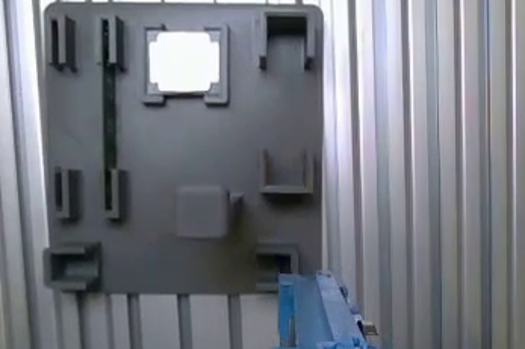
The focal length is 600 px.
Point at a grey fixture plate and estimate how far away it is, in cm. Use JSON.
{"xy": [182, 197], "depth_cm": 31.7}
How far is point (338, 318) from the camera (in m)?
0.173
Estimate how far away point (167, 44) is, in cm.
43.6
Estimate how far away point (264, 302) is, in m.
0.466
